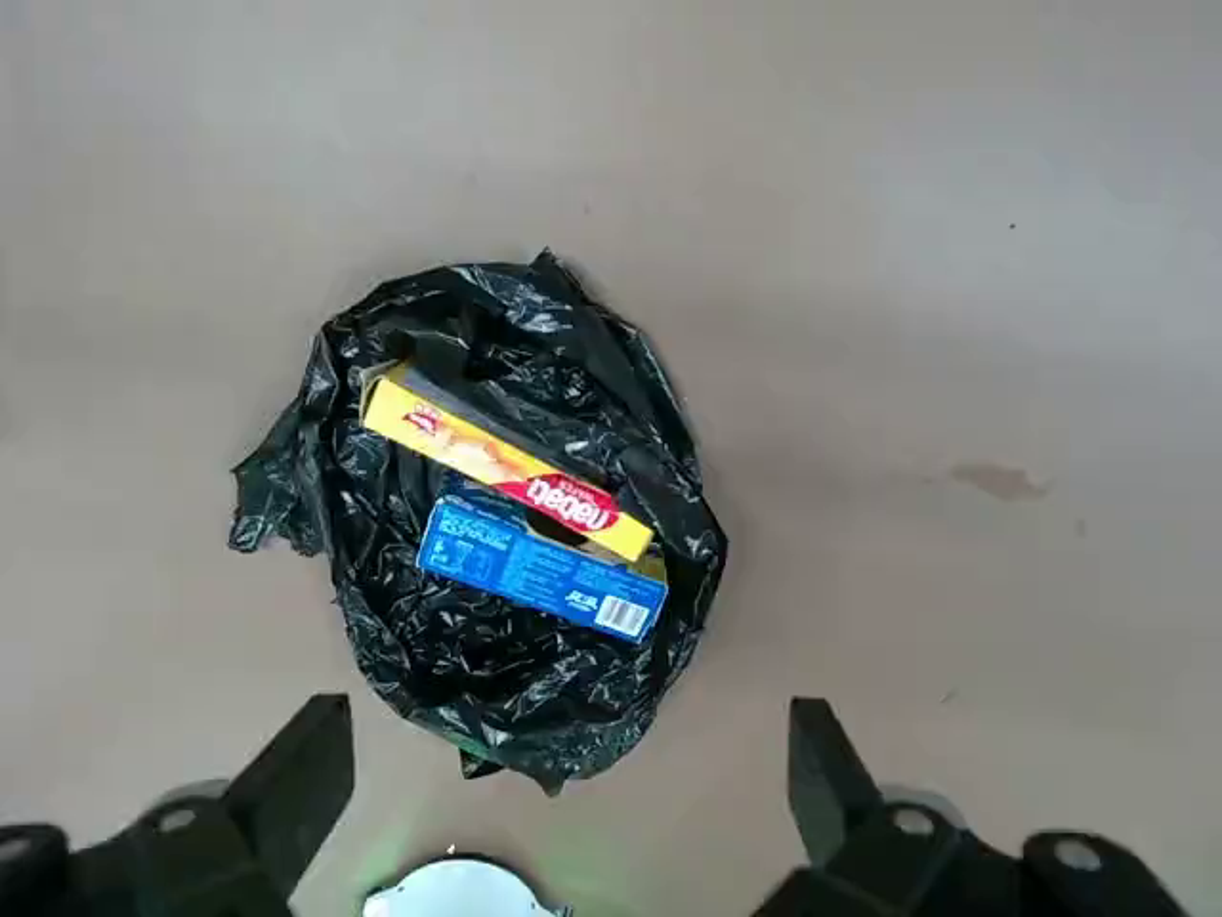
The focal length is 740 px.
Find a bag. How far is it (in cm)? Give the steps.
Position in the image: (545, 698)
Endpoints: (323, 327), (674, 678)
Size in the image = √((674 − 323)² + (678 − 327)²) = 496 px
True size ≈ 36.4 cm
Distance = focal length × true size / size in the image = 740 × 36.4 / 496 = 54.3 cm
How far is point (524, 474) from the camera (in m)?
0.468
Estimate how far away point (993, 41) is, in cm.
47.8
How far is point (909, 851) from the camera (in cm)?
9.0
